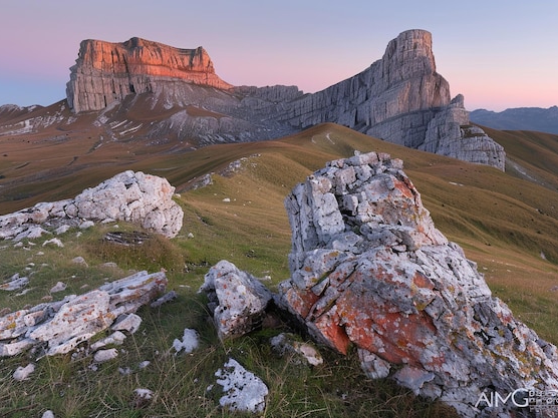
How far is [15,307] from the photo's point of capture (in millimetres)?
11006

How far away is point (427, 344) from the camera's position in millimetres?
8077

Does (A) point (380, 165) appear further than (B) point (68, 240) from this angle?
No

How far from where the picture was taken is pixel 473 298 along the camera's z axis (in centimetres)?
915

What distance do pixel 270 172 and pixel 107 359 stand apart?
52466 mm

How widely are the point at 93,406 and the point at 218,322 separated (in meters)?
3.28

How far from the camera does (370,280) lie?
868 centimetres

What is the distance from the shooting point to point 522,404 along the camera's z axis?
7.28m

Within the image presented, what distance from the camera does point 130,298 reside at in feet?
34.6

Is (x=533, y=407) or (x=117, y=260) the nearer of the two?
(x=533, y=407)

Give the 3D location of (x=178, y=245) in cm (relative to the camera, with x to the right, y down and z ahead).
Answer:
(-722, 259, 2315)

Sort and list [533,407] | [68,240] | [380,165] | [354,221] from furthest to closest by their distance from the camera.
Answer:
[68,240] > [380,165] > [354,221] > [533,407]

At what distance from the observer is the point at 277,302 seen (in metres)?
9.88

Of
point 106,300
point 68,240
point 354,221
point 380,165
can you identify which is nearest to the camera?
point 106,300

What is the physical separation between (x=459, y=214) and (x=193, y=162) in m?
54.8

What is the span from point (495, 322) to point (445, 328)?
1477 millimetres

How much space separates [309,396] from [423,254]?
5.70m

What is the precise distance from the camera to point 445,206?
58214 millimetres

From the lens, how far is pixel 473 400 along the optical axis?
7.54 metres

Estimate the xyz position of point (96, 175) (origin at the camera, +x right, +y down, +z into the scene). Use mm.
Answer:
(-39624, -7202, 70141)

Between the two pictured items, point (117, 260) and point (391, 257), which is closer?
point (391, 257)

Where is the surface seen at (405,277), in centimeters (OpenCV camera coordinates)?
(333, 179, 857)

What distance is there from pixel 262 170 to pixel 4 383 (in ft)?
175
